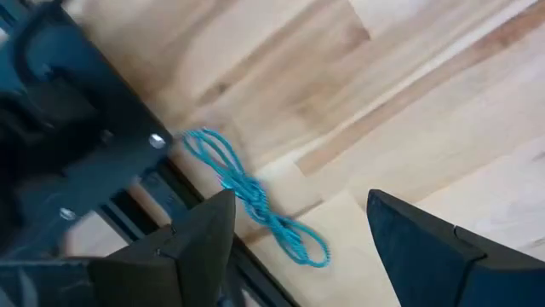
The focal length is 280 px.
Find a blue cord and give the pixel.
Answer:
[255,200]

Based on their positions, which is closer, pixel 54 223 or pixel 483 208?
pixel 54 223

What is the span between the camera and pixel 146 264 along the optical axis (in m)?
0.05

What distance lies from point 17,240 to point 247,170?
0.710 feet

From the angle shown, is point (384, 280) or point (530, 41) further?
point (384, 280)

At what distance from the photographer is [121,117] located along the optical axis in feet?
0.68

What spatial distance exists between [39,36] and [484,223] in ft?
1.34

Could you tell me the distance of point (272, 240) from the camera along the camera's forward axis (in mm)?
273

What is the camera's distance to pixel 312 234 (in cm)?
26.1

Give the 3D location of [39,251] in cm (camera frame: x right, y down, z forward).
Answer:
(-21.4, 8.6, 24.8)

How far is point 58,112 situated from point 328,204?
0.718 ft

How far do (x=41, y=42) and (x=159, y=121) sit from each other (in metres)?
0.09

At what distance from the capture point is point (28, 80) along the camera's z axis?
7.45 inches

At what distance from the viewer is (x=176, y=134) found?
9.19 inches

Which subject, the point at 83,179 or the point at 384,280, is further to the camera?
the point at 384,280

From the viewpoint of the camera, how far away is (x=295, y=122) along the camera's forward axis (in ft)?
0.76

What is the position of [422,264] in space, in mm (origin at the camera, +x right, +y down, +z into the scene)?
(39, 28, 72)

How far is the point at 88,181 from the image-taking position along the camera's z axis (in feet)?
0.74
